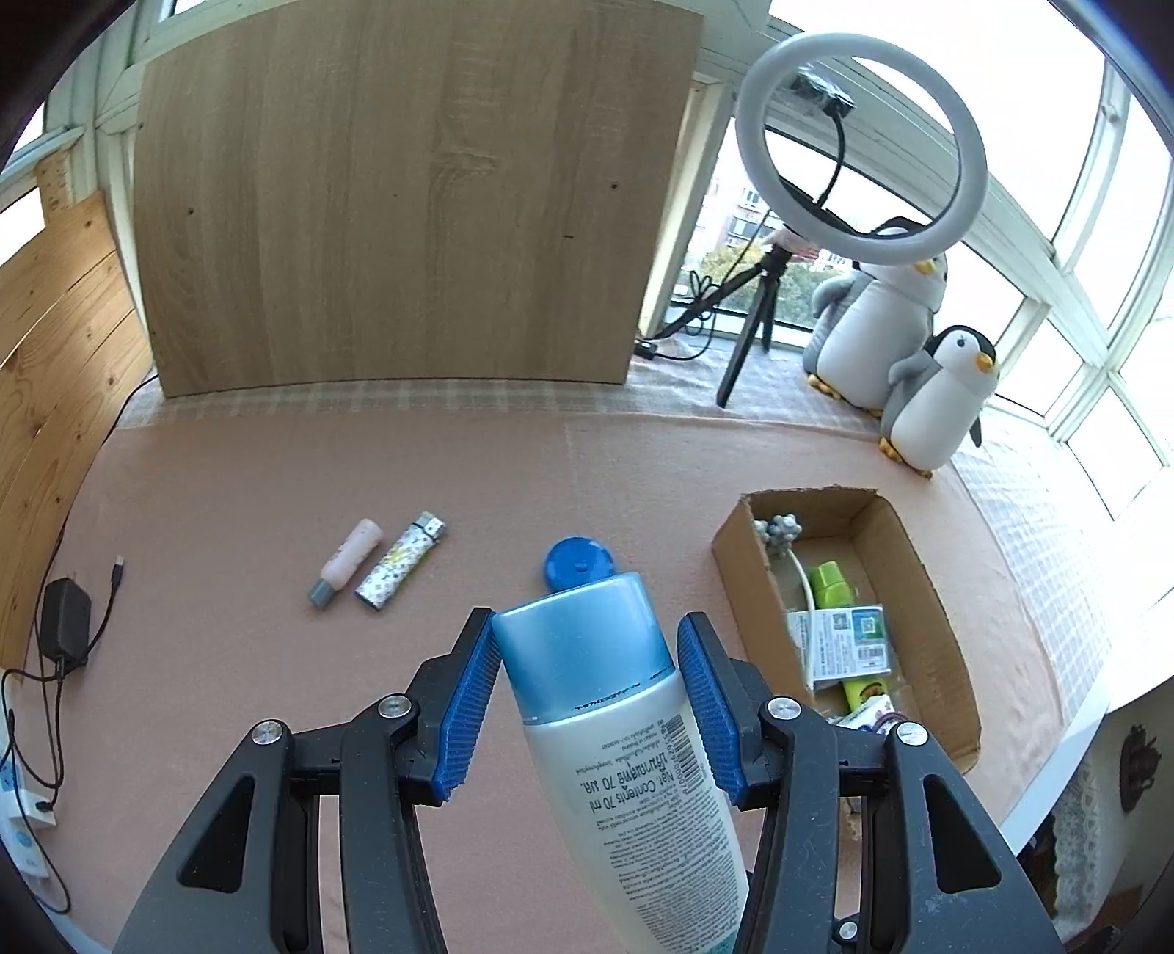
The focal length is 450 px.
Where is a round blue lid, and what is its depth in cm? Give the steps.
Location: (579, 561)
Opposite edges: (543, 570), (610, 552)
Span in pixels = sqrt((610 - 543)^2 + (570 - 552)^2) = 69 px
Actual span: about 5.1 cm
Distance = focal length * actual span / span in pixels = 450 * 5.1 / 69 = 33.3 cm
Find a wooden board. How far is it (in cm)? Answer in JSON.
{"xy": [397, 198], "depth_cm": 30.2}
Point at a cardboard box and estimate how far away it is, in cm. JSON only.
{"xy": [941, 626], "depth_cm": 28.5}
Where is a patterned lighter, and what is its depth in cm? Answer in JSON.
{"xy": [403, 561], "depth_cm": 29.3}
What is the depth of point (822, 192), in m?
0.335
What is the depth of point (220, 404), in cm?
35.7
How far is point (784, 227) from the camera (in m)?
0.390
